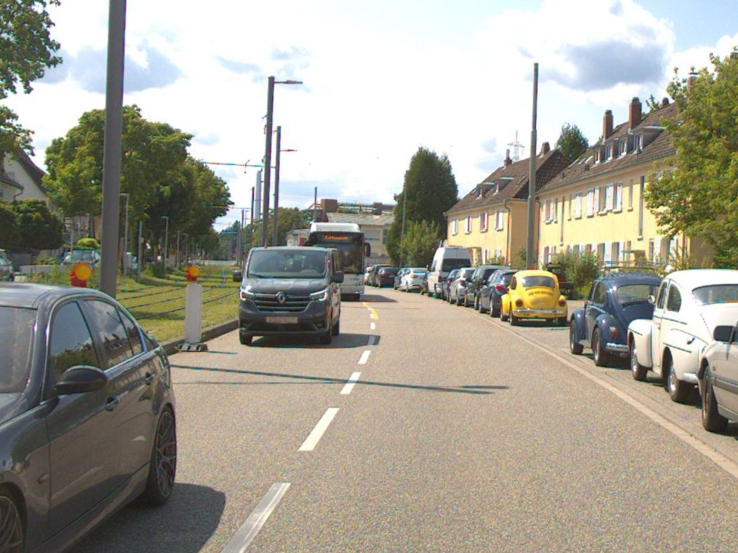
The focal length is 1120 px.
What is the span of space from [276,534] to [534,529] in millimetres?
1553

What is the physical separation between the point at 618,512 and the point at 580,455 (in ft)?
6.96

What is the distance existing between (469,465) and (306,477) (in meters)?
1.33

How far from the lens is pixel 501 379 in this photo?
15.8 metres

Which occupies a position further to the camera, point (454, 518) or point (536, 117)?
point (536, 117)

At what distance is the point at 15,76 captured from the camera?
130ft

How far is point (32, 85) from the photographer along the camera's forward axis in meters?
38.4

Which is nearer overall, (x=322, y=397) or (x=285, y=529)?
(x=285, y=529)

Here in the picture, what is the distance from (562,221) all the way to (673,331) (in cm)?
5597

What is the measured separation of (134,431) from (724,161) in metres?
32.4

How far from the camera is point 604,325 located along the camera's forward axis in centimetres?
1770

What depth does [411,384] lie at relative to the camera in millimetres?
15271

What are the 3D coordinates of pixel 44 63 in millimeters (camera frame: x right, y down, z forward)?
(-10310, -6512, 37384)

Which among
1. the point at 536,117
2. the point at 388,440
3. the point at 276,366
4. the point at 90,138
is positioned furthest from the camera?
the point at 90,138

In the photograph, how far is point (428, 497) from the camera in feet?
25.4

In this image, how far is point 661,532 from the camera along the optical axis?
21.6ft

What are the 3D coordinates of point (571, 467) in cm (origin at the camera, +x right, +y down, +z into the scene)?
(159, 144, 874)

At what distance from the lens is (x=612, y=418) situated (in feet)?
38.1

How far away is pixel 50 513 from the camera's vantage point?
5287 mm

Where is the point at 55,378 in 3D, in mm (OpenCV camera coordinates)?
(-1699, 528, 6381)

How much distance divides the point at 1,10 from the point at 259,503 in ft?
103

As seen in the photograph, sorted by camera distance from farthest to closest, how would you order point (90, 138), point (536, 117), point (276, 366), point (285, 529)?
point (90, 138)
point (536, 117)
point (276, 366)
point (285, 529)

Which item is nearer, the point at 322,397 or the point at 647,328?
the point at 322,397
